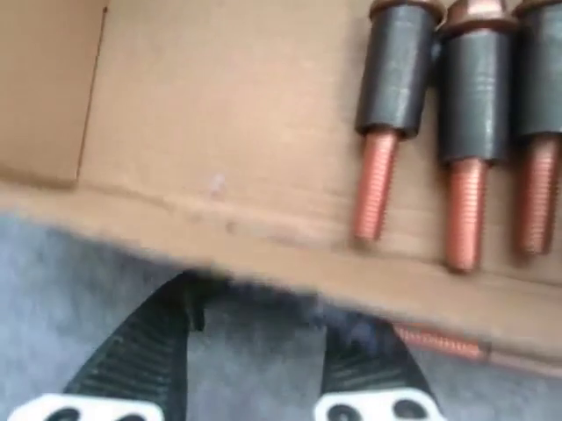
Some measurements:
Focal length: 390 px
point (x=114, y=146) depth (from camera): 5.5 inches
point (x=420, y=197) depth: 4.7 inches
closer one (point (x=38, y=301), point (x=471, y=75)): point (x=471, y=75)
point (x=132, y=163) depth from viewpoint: 5.5 inches
